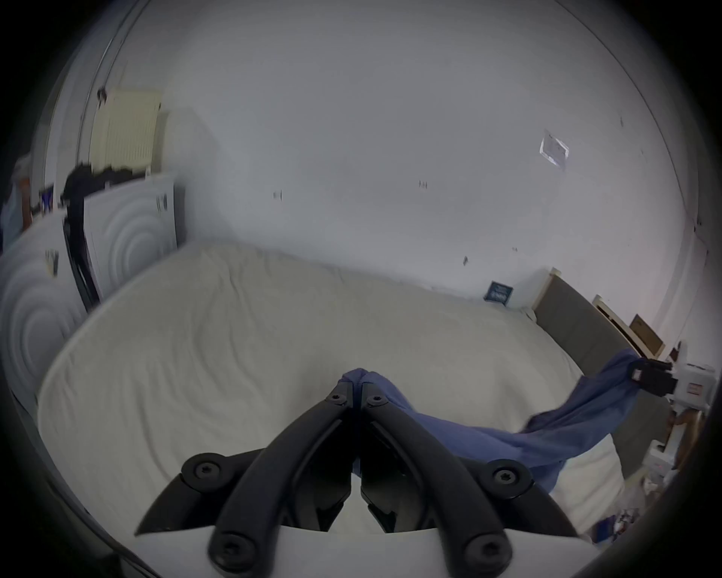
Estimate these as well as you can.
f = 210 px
Looking at pixel 478,407 and pixel 549,291, the one further back is pixel 549,291.
As the crow flies, pixel 549,291 to pixel 528,177 is 65.5 cm.
Pixel 284,163 appears at a camera distance of 83.7 cm.
